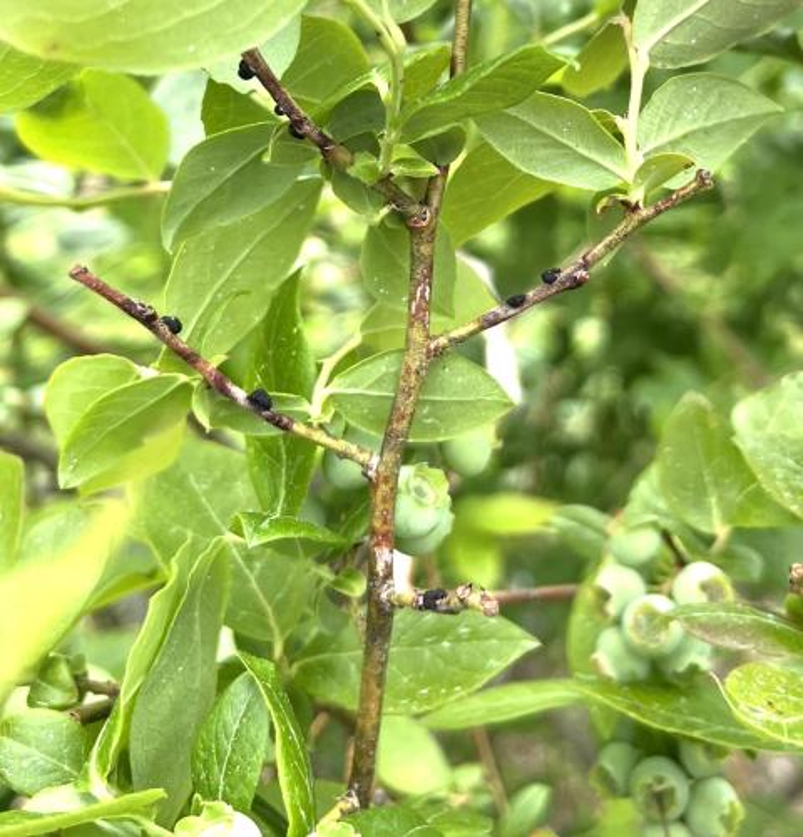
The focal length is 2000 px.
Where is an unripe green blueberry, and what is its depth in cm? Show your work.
Position in the image: (420, 499)
Edge pixels: (412, 536), (427, 466)
Size in pixels = √((427 - 412)² + (536 - 466)²) = 72 px
Actual size ≈ 1.0 cm
Distance = focal length × actual size / size in pixels = 2000 × 1.0 / 72 = 27.8 cm
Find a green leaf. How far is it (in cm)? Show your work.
Position in the image: (179, 685)
Edge pixels: (159, 819), (213, 541)
Size in pixels = √((213 - 159)² + (819 - 541)²) = 283 px
Actual size ≈ 3.8 cm
Distance = focal length × actual size / size in pixels = 2000 × 3.8 / 283 = 26.9 cm
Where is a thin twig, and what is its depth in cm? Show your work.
Position in the image: (218, 377)
Edge pixels: (71, 270), (368, 474)
Size in pixels = √((368 - 71)² + (474 - 270)²) = 360 px
Actual size ≈ 4.8 cm
Distance = focal length × actual size / size in pixels = 2000 × 4.8 / 360 = 26.7 cm
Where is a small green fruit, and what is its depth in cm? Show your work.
Position in the image: (659, 789)
Edge pixels: (649, 757), (671, 821)
Size in pixels = √((671 - 649)² + (821 - 757)²) = 68 px
Actual size ≈ 1.1 cm
Distance = focal length × actual size / size in pixels = 2000 × 1.1 / 68 = 32.4 cm
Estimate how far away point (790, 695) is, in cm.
27.1
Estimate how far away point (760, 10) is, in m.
0.28
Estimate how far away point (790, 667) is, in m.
0.28
